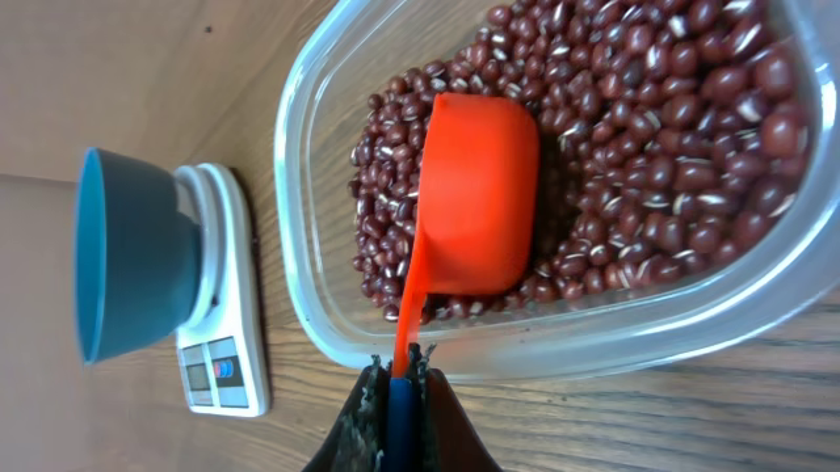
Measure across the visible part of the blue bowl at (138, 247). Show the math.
Physical span ~ 14.0 cm
Edge pixels: (138, 160), (138, 348)
Span in the image = 348 - 160 = 188 px
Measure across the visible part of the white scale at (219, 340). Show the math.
Physical span ~ 21.0 cm
Edge pixels: (199, 164), (228, 414)
Span in the image = sqrt((228 - 199)**2 + (414 - 164)**2) = 252 px
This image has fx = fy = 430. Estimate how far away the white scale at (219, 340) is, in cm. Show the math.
Depth = focal length * physical span / span in the image = 430 * 21.0 / 252 = 35.8 cm
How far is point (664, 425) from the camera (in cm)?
13.3
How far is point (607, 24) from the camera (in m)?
0.116
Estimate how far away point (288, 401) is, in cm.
30.5
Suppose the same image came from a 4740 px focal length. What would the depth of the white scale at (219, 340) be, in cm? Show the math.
Depth = focal length * physical span / span in the image = 4740 * 21.0 / 252 = 395.0 cm
